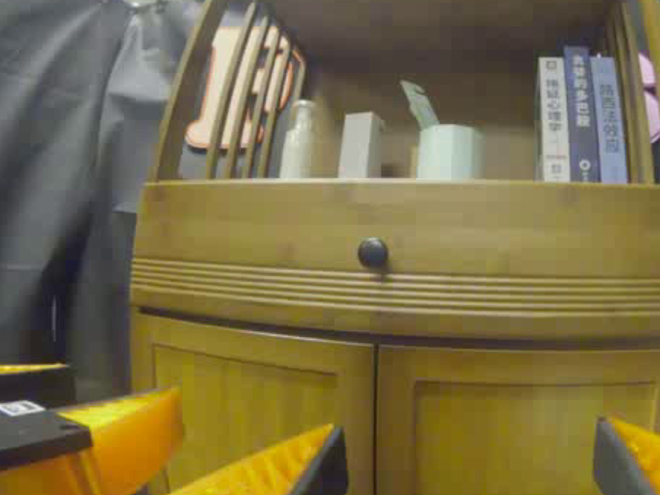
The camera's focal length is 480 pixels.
3D dist the point at 570,143 to the point at 302,28 (centimeters): 45.9
3D dist the point at 524,354 to the point at 158,358 (centimeters): 33.6
3D dist the point at 514,232 to the point at 416,362 (centimeters): 13.3
measured depth of the point at 416,362 (centimeters): 34.1
how much farther the point at 158,358 is than the point at 524,354 (centimeters): 12.4
the point at 514,232 depth (centimeters): 32.3
the point at 570,143 depth (centimeters): 49.1
measured depth of the point at 302,28 (centimeters): 67.8
